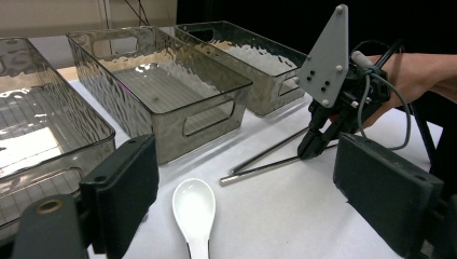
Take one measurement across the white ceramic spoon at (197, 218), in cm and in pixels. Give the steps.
Physical size ≈ 3.7 cm
Opposite edges: (175, 218), (213, 218)
Size in the image = 213 − 175 = 38 px
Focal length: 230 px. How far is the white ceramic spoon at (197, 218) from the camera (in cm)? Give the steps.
Distance = focal length × physical size ÷ size in the image = 230 × 3.7 ÷ 38 = 22.4 cm
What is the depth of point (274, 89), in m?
0.365
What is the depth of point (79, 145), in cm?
28.0
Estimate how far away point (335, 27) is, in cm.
23.0
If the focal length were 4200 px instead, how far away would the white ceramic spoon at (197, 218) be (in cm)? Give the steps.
Distance = focal length × physical size ÷ size in the image = 4200 × 3.7 ÷ 38 = 408.9 cm
